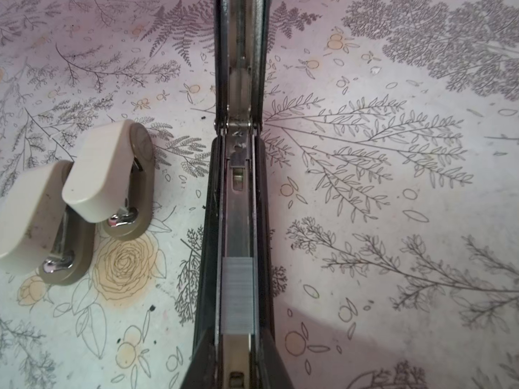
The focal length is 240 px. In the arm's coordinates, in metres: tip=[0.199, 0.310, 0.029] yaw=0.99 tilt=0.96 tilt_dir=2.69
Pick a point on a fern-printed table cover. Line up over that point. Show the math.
Fern-printed table cover: at (422, 129)
Where the gripper would land: (234, 343)
Offset right in the picture ≈ 0.108 m
Offset up in the picture ≈ 0.100 m
Picture right, in the arm's axes = (cos(yaw), sin(yaw)) = (cos(0.99), sin(0.99)) = (0.549, 0.836)
Picture up, in the arm's axes = (-sin(yaw), cos(yaw)) = (-0.836, 0.549)
Move = offset right × picture right + offset up × picture up = 0.108 × (0.549, 0.836) + 0.100 × (-0.836, 0.549) = (-0.024, 0.145) m
Goal = tip + move = (0.199, 0.310) + (-0.024, 0.145) = (0.175, 0.455) m
Distance to move = √((-0.024)² + 0.145²) = 0.147 m
Lined up to begin with (within 0.02 m)? 0.147 ≥ 0.02, so no
